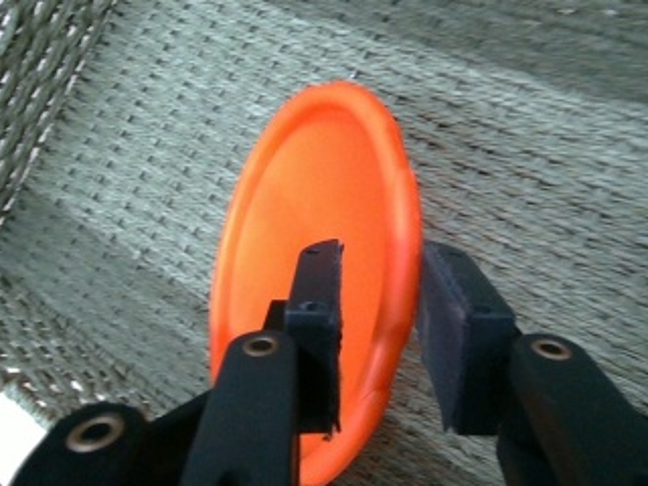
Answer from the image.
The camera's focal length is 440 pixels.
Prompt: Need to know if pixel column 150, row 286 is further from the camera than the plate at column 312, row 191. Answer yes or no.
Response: yes

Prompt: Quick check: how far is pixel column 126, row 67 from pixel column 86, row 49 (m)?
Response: Roughly 0.032 m in a straight line.

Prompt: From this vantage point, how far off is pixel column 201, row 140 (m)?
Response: It's about 0.255 m away.

